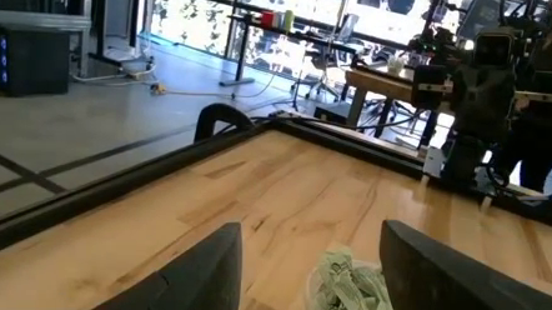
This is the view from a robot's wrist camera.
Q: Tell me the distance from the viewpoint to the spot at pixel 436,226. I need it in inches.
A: It's about 22.0 in away.
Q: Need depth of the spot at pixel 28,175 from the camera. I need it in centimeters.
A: Estimated at 202.4 cm.
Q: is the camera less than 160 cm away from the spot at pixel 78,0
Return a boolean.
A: False
